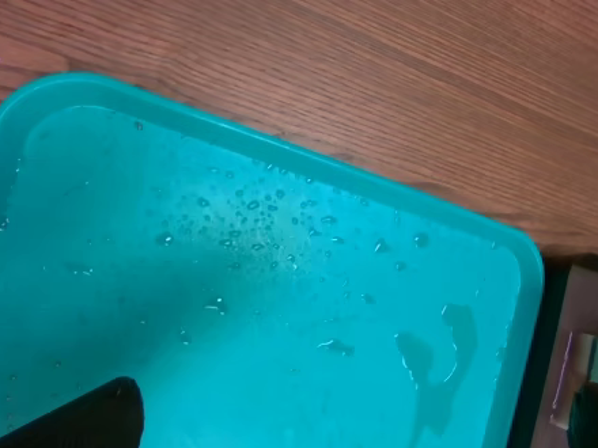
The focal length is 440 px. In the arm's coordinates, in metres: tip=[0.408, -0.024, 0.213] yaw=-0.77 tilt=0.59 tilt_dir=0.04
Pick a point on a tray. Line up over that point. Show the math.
Tray: at (184, 257)
Where the gripper would land: (217, 283)
Error right in the picture ≈ -0.020 m
Error up in the picture ≈ 0.018 m
Picture right, in the arm's axes = (cos(yaw), sin(yaw)) = (cos(-0.77), sin(-0.77)) = (0.718, -0.696)
Picture up, in the arm's axes = (-sin(yaw), cos(yaw)) = (0.696, 0.718)
Move = error right × picture right + error up × picture up = -0.020 × (0.718, -0.696) + 0.018 × (0.696, 0.718) = (-0.002, 0.027) m
New position = tip + move = (0.408, -0.024) + (-0.002, 0.027) = (0.406, 0.003) m
Distance to move = √((-0.002)² + 0.027²) = 0.027 m
Lined up already (within 0.02 m)? 0.027 ≥ 0.02, so no
